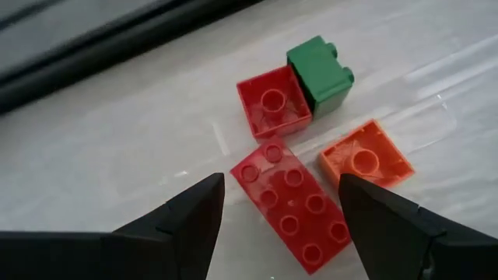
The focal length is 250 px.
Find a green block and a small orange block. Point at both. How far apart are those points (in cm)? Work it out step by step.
Green block: at (325, 78), depth ≈ 12.8 cm
Small orange block: at (363, 155), depth ≈ 12.6 cm
Gap in the image plane ≈ 4.3 cm
Depth gap = 12.8 - 12.6 = 0.2 cm
Total distance = √(gap in the image plane² + depth gap²) = √(4.3² + 0.2²) = 4.3 cm
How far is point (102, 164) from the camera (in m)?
0.173
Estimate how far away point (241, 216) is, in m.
0.152
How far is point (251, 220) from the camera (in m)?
0.151
